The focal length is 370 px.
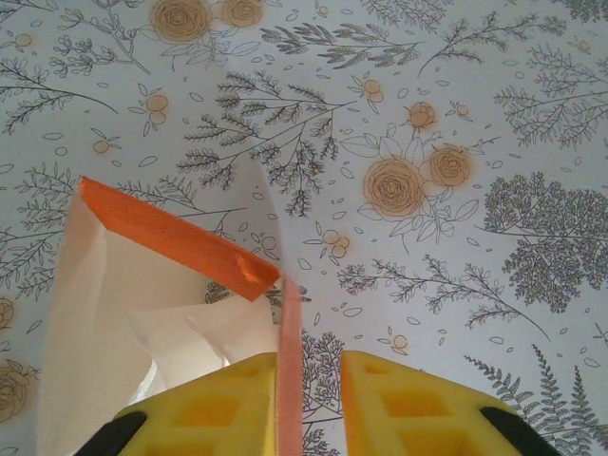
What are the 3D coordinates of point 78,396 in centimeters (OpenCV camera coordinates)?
(-11.8, 8.7, 19.0)

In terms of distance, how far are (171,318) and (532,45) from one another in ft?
1.027

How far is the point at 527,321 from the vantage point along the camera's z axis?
0.730 ft

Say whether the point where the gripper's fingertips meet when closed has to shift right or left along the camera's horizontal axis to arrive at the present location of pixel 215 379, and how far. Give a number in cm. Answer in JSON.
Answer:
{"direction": "left", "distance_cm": 2.0}

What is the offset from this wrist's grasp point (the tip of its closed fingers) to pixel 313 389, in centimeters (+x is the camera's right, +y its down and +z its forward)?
(0.2, 5.3, 10.8)

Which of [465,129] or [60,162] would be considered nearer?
[60,162]

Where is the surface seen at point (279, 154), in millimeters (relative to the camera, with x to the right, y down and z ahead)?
(-17, -46, 232)

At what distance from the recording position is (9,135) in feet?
0.712

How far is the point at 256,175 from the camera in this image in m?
0.227

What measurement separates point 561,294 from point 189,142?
25.0 centimetres

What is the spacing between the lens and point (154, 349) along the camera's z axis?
0.647ft

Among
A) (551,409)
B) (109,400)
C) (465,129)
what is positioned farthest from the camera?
(465,129)

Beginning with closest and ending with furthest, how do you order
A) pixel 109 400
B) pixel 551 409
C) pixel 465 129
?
pixel 109 400 < pixel 551 409 < pixel 465 129

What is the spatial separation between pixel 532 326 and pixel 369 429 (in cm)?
20.3

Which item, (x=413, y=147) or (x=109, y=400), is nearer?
(x=109, y=400)

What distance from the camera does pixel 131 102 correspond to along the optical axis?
0.230 meters

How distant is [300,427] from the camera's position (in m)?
0.197

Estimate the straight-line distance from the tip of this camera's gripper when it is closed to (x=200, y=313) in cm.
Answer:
12.6

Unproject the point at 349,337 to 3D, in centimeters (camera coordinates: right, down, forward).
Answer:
(2.4, 6.2, 21.0)

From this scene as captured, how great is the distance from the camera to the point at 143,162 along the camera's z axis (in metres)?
0.222

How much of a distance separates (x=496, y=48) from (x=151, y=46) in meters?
0.242

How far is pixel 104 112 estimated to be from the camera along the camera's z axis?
22.6 cm

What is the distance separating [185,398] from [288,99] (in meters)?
0.208

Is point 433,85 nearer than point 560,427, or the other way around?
point 560,427

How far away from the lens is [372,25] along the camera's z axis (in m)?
0.262

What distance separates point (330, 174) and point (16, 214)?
182 millimetres

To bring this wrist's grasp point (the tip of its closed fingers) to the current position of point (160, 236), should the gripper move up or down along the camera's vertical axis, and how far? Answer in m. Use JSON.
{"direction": "up", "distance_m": 0.031}
